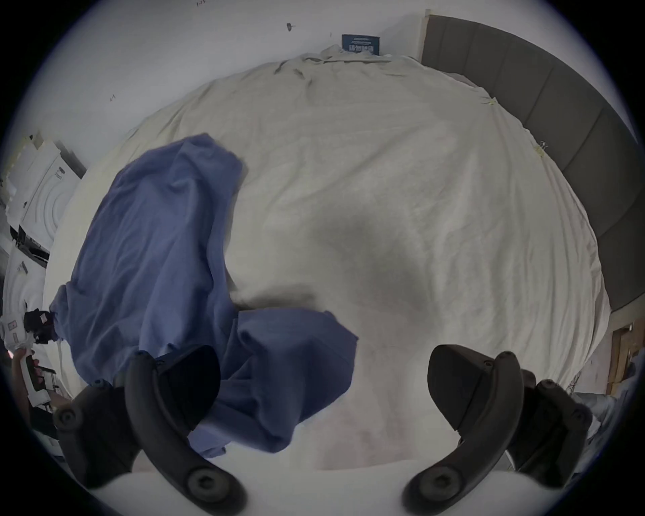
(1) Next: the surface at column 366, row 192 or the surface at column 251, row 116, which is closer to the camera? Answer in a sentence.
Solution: Checking the surface at column 366, row 192 against the surface at column 251, row 116, the one with less depth is the surface at column 366, row 192.
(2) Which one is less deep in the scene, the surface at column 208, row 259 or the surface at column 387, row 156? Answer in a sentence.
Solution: Comparing the surface at column 208, row 259 and the surface at column 387, row 156, the smaller distance from the camera belongs to the surface at column 208, row 259.
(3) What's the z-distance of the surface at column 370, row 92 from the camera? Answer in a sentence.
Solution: The distance between the lens and the surface at column 370, row 92 is 255 millimeters.
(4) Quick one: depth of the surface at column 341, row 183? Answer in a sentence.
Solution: The surface at column 341, row 183 has a depth from the camera of 171 millimeters.
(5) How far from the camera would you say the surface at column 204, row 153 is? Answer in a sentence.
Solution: The distance from the camera to the surface at column 204, row 153 is 182 millimeters.
